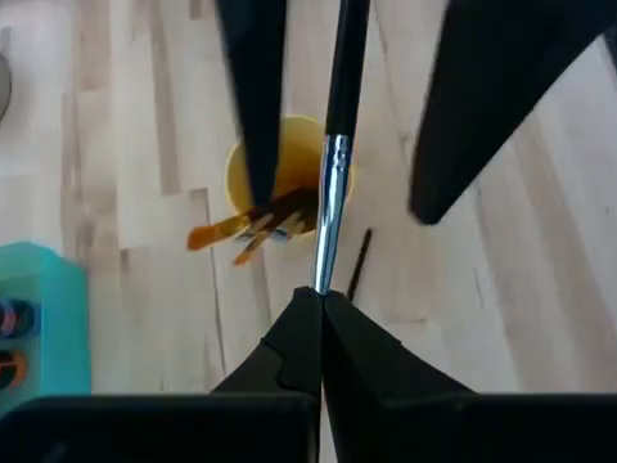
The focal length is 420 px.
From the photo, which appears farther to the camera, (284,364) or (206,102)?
(206,102)

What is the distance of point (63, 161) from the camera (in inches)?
15.50

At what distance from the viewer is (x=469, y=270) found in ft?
1.116

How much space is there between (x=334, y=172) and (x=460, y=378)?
272mm

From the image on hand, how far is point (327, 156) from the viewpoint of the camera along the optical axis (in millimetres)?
109

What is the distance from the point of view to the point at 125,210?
0.377 m

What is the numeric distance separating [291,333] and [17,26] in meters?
0.538

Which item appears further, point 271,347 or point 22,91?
point 22,91

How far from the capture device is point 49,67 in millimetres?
420

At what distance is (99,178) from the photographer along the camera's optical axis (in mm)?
387

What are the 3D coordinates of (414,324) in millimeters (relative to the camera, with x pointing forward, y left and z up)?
(334, -83, -74)

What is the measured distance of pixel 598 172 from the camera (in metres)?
0.350

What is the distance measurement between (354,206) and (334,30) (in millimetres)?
176

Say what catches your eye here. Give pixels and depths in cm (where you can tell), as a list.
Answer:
- yellow cup (275, 193)
- dark-handled paintbrush (330, 180): 10.8 cm

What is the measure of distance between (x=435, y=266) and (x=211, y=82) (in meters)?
0.267

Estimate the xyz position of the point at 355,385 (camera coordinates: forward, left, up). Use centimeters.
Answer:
(7.1, -0.8, -2.6)

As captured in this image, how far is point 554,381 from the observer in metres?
0.317

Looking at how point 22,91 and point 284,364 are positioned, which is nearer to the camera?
point 284,364
